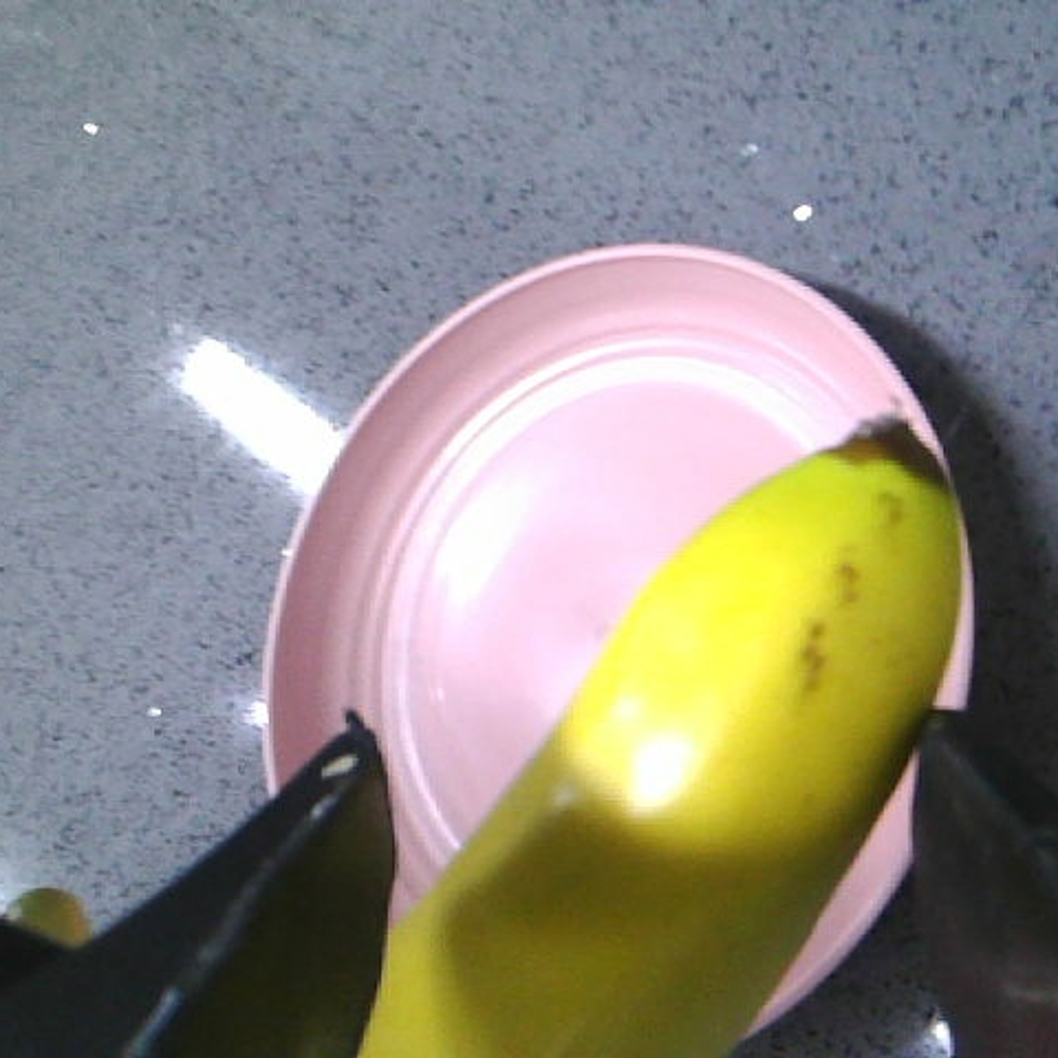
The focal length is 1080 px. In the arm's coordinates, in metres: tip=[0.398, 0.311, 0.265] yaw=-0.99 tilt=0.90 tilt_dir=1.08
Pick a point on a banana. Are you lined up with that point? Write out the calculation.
Banana: pixel (629, 904)
Going straight down, the gripper lands at: (636, 799)
Gap right in the image ≈ 0.001 m
Gap up in the image ≈ -0.011 m
Image right, in the arm's axes = (cos(yaw), sin(yaw)) = (cos(-0.99), sin(-0.99)) = (0.549, -0.836)
Image up, in the arm's axes = (-sin(yaw), cos(yaw)) = (0.836, 0.549)
Move = gap right * image right + gap up * image up = 0.001 * (0.549, -0.836) + (-0.011) * (0.836, 0.549) = (-0.009, -0.007) m
Goal = tip + move = (0.398, 0.311) + (-0.009, -0.007) = (0.389, 0.304) m
Length of the move = sqrt((-0.009)^2 + (-0.007)^2) = 0.011 m
Lined up (within 0.02 m)? 0.011 < 0.02, so yes
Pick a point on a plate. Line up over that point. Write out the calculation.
Plate: pixel (609, 395)
Going straight down, the gripper lands at: (636, 799)
Gap right in the image ≈ -0.075 m
Gap up in the image ≈ 0.126 m
Image right, in the arm's axes = (cos(yaw), sin(yaw)) = (cos(-0.99), sin(-0.99)) = (0.549, -0.836)
Image up, in the arm's axes = (-sin(yaw), cos(yaw)) = (0.836, 0.549)
Move = gap right * image right + gap up * image up = -0.075 * (0.549, -0.836) + 0.126 * (0.836, 0.549) = (0.064, 0.132) m
Goal = tip + move = (0.398, 0.311) + (0.064, 0.132) = (0.462, 0.443) m
Length of the move = sqrt(0.064^2 + 0.132^2) = 0.147 m
Lined up before moving (within 0.02 m)? 0.147 >= 0.02, so no
